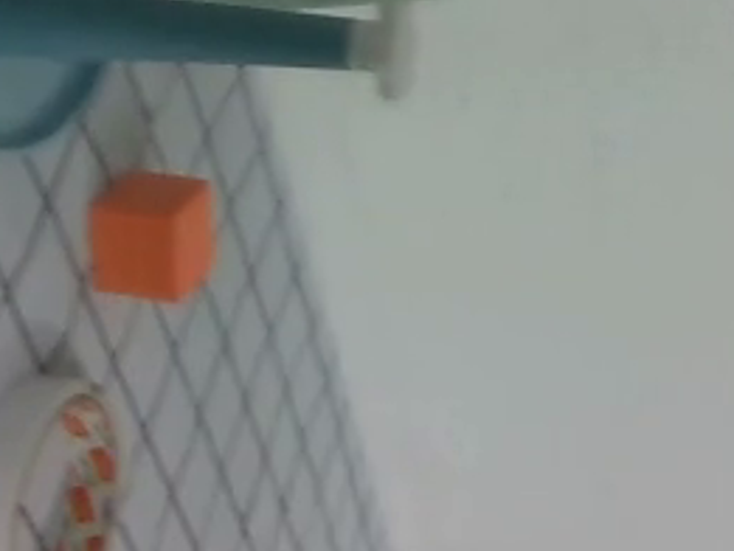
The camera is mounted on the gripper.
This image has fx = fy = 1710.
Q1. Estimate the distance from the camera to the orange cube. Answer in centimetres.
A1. 63.4 centimetres

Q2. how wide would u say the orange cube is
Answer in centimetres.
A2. 4.7 centimetres

